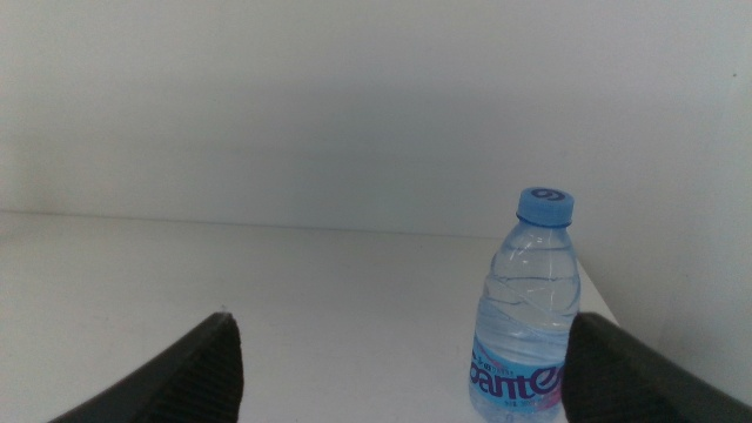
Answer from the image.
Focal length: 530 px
fingers to the bottle at [525, 317] forward along the tool axis (centimeters): 18.6
hand lateral shift for the bottle at [525, 317] (centimeters): right: 8.5
